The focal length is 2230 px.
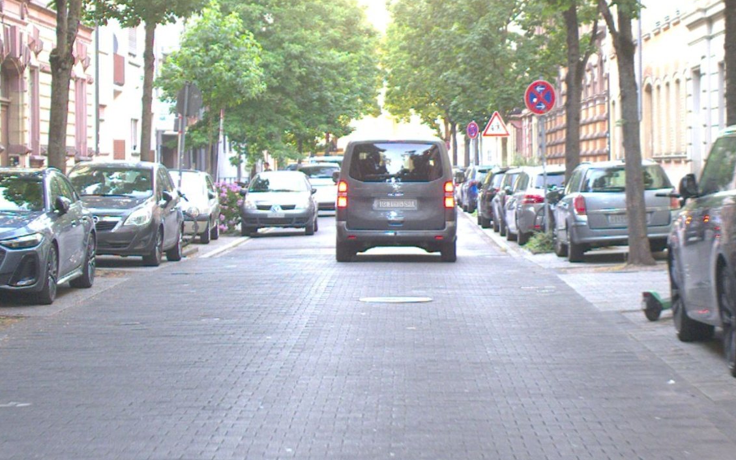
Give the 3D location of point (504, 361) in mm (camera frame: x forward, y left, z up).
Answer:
(17455, -1068, -1019)

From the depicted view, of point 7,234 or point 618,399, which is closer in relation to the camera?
point 618,399

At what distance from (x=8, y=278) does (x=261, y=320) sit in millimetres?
3187

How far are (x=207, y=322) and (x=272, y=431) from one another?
28.4ft

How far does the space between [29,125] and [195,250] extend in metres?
13.5

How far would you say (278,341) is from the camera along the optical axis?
19.3 meters

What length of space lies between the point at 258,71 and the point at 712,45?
1026cm

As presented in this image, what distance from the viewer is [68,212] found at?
24.8 m

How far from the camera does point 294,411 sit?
14160 mm

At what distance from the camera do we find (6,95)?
4459 centimetres

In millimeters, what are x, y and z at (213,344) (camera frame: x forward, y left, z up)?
(19305, 1336, -979)

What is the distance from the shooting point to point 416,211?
33.3 meters

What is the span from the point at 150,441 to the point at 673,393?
165 inches

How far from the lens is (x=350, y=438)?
12770 millimetres

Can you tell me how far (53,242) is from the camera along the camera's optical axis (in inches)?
926

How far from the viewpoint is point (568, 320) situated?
21.7 m

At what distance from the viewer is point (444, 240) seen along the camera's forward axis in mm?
33247

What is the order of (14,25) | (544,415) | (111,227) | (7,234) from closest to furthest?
(544,415)
(7,234)
(111,227)
(14,25)

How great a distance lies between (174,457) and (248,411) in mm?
2040

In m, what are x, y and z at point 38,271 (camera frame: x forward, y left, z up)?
(23.40, 3.45, -0.43)

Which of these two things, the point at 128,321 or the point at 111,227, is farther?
the point at 111,227

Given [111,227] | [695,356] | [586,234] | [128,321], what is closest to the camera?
[695,356]
